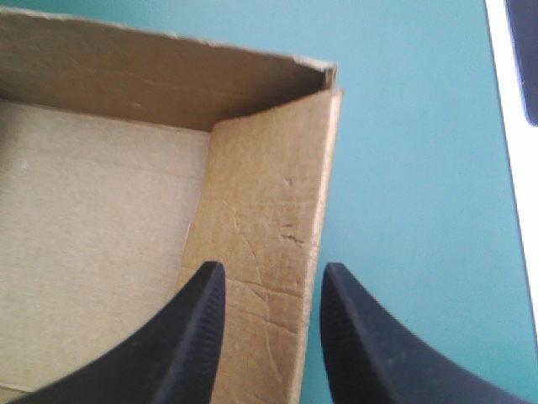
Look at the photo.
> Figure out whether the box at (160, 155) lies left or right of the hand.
Left.
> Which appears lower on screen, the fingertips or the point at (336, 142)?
The fingertips.
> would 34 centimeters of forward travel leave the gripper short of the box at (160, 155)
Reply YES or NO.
NO.
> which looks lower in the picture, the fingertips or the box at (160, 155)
The fingertips.
